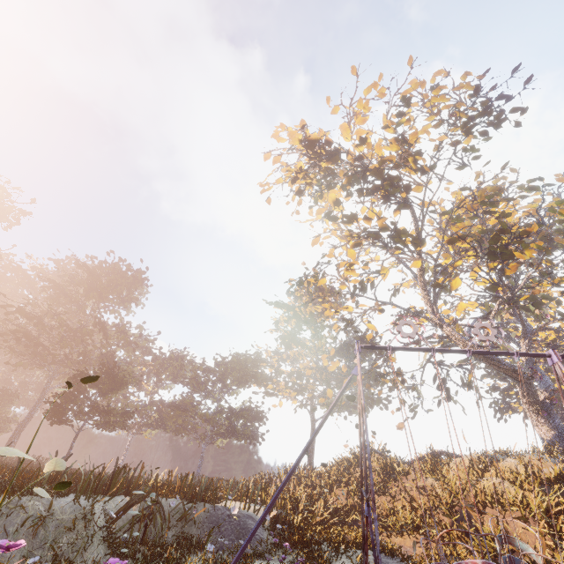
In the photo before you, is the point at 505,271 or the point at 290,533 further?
the point at 505,271

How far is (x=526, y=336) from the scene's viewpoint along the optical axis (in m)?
25.4

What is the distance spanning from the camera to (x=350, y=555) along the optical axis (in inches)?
380

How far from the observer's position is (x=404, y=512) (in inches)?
620

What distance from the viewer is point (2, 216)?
4584 cm

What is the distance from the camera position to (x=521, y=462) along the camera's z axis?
15.2 m

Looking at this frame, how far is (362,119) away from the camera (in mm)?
19172

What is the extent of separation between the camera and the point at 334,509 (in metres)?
15.7

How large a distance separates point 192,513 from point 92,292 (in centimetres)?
3640

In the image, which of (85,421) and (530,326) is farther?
(530,326)

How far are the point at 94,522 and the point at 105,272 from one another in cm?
4164

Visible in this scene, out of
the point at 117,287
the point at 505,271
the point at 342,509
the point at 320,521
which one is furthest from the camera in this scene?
the point at 117,287

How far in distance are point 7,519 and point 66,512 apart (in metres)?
1.22

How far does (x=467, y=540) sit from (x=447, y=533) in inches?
33.8

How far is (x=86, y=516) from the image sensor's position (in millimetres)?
6949

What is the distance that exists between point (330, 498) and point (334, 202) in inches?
820

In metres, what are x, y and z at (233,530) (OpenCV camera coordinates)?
(-1.73, 8.95, 10.17)

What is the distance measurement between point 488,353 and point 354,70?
1744cm

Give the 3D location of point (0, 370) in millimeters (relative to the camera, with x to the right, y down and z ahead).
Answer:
(-48487, 15252, 48562)

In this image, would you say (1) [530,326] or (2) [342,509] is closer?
(2) [342,509]

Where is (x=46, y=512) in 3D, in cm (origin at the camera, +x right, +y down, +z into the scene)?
(-556, 544, 665)

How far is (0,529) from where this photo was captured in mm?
6004

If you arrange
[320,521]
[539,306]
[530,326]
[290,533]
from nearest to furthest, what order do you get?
[290,533]
[320,521]
[539,306]
[530,326]
